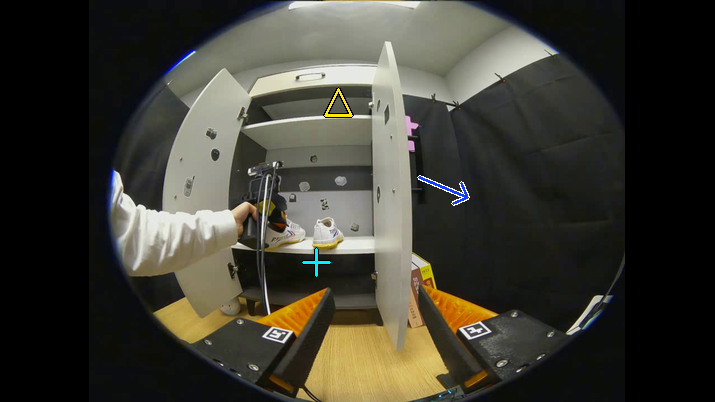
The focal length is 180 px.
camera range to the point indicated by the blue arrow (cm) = 90.6
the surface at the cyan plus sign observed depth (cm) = 73.8
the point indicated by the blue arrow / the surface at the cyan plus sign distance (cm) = 91.7
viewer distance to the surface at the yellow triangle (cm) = 63.2
